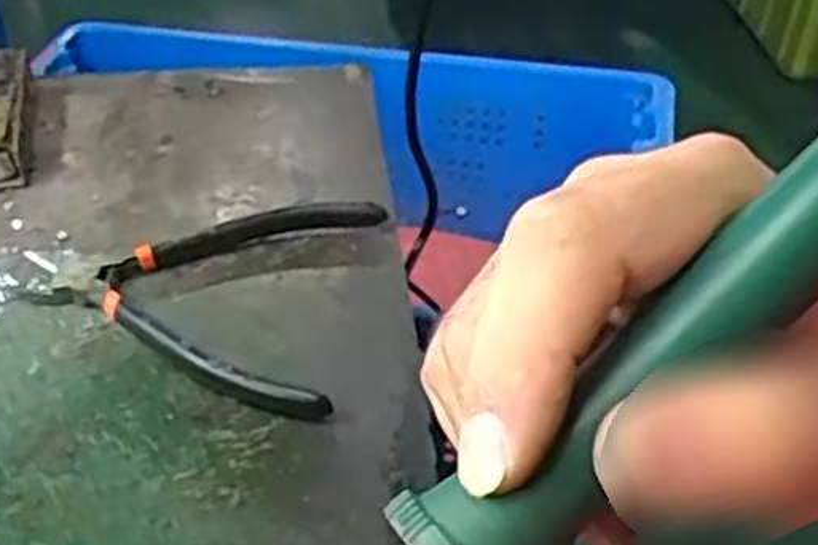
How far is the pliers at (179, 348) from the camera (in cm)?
41.6
